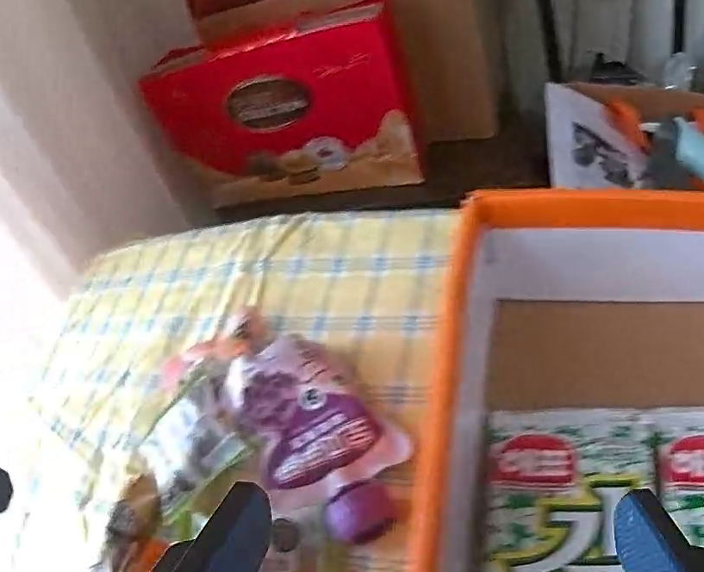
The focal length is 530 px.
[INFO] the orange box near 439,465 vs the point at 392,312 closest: the orange box near 439,465
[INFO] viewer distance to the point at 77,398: 0.360 m
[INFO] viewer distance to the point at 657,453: 0.198 m
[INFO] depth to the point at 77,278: 0.488 m
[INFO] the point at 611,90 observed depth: 0.605 m
